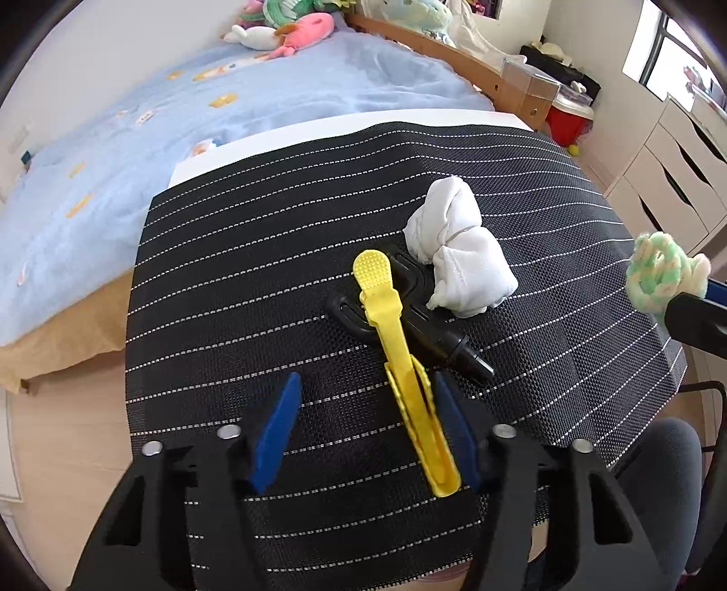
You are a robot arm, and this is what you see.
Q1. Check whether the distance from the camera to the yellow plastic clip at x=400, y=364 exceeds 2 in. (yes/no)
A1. Yes

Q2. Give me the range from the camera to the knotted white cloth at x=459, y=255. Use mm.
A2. 113 mm

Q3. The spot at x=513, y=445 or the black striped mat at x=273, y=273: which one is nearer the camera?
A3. The spot at x=513, y=445

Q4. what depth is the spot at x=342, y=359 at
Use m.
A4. 0.129 m

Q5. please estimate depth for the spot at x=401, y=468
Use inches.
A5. 4.3 in

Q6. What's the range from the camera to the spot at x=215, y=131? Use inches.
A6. 12.5 in

